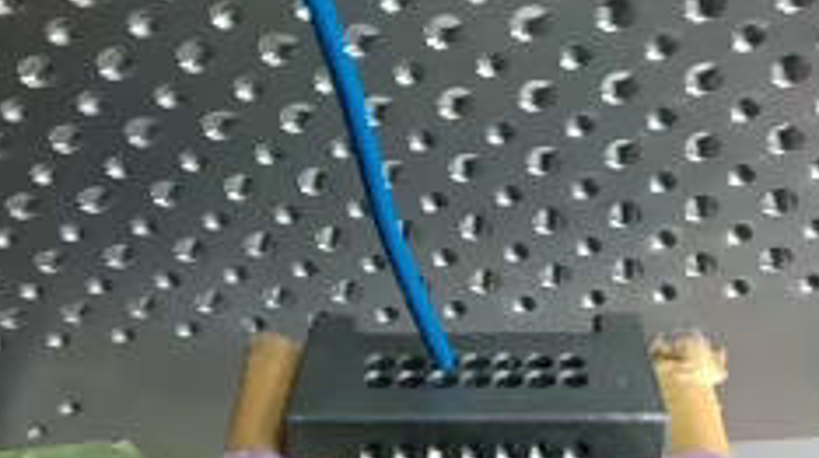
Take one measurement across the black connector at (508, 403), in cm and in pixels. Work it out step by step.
Actual span ≈ 3.8 cm
Opposite edges: (288, 403), (659, 403)
Apparent span = 659 - 288 = 371 px
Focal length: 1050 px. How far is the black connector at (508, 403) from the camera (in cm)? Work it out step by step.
Depth = focal length * actual span / apparent span = 1050 * 3.8 / 371 = 10.8 cm
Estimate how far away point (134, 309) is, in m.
0.312
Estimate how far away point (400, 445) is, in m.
0.109
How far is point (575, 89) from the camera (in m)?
0.256
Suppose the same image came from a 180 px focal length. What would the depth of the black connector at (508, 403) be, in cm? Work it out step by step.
Depth = focal length * actual span / apparent span = 180 * 3.8 / 371 = 1.8 cm
